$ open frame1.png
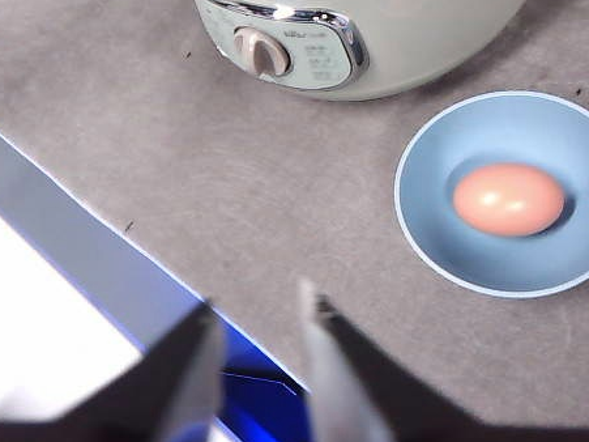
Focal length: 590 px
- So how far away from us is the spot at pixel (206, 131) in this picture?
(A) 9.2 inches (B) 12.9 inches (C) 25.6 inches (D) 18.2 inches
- (D) 18.2 inches
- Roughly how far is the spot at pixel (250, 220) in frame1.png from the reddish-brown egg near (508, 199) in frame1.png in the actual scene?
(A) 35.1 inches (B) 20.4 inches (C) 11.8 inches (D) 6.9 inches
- (D) 6.9 inches
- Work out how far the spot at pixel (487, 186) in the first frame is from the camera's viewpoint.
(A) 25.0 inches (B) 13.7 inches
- (B) 13.7 inches
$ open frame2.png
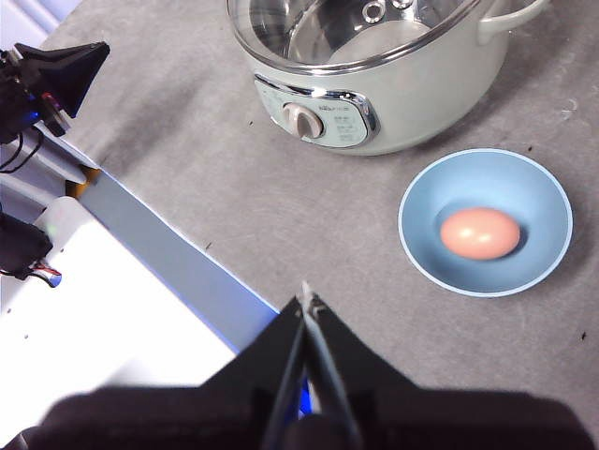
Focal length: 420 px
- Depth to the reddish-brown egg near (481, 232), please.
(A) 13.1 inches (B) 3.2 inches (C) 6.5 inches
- (A) 13.1 inches
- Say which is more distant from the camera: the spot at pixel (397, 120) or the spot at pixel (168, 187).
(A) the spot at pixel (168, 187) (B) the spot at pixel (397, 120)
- (A) the spot at pixel (168, 187)
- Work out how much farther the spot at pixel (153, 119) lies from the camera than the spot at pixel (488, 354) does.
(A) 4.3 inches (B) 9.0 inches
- (B) 9.0 inches
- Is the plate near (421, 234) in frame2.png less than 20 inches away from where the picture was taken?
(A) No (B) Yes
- (B) Yes
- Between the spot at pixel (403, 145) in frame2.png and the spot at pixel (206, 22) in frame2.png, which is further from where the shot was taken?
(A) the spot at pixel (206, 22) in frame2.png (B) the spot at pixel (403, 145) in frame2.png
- (A) the spot at pixel (206, 22) in frame2.png
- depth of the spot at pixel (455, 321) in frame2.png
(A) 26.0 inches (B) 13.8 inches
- (B) 13.8 inches
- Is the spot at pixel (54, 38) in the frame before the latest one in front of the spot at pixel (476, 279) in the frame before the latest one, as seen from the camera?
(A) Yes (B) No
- (B) No
